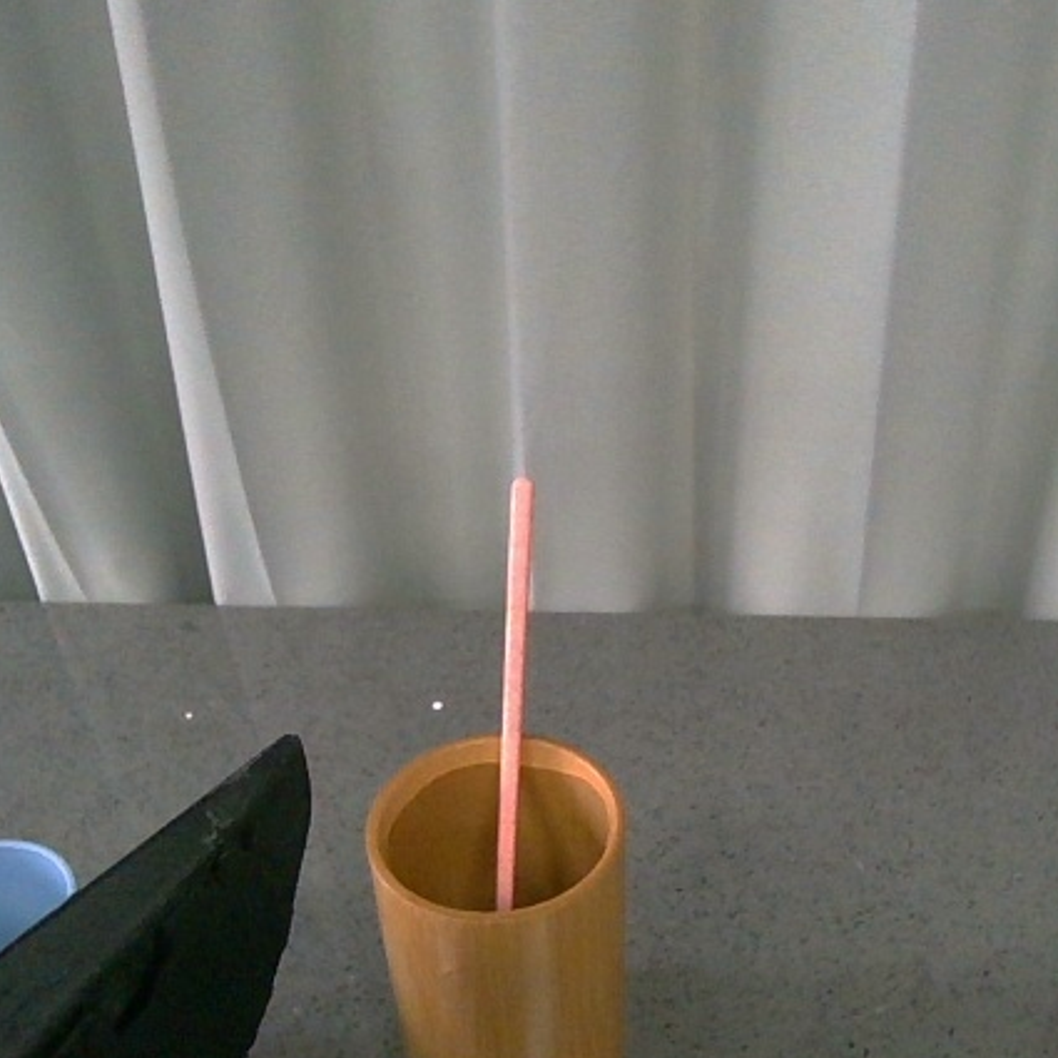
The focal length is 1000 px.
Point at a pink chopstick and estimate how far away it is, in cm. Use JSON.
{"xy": [519, 586], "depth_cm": 33.6}
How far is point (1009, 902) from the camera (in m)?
0.439
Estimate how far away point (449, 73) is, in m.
0.511
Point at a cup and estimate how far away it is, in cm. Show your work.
Location: (511, 997)
Edge pixels: (382, 932), (623, 932)
Apparent size = 623 - 382 = 241 px
Physical size ≈ 7.5 cm
Distance = focal length × physical size / apparent size = 1000 × 7.5 / 241 = 31.1 cm
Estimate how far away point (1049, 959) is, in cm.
41.3
